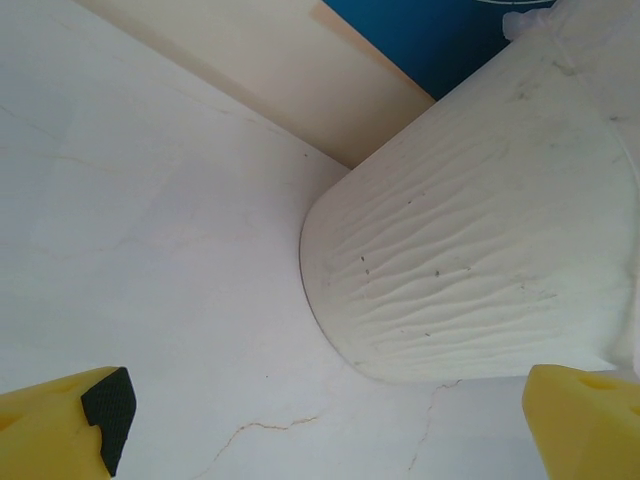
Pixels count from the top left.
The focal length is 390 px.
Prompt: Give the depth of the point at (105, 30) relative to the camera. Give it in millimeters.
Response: 321 millimeters

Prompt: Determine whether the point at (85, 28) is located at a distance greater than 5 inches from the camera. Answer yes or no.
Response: Yes

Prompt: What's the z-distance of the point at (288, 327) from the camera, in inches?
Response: 13.1 inches

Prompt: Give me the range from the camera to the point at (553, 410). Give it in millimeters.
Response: 82 millimeters

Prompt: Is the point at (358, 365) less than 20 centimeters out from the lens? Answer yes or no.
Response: No

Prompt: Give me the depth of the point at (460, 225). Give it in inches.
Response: 9.6 inches

